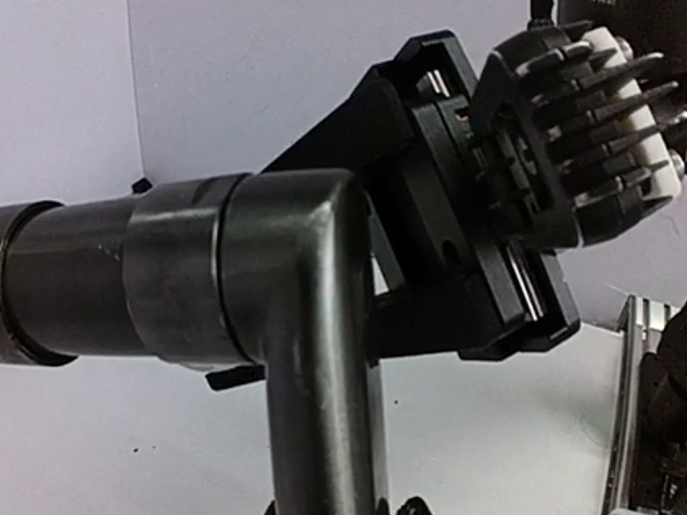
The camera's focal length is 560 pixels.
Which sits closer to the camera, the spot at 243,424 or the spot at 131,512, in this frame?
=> That's the spot at 131,512.
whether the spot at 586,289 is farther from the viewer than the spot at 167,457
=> yes
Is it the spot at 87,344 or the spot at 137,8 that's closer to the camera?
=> Looks like the spot at 87,344.
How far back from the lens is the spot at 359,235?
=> I'd estimate 75 mm.
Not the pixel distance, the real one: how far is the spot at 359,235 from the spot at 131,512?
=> 428 mm or so.
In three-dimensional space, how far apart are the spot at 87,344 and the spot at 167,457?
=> 413 mm
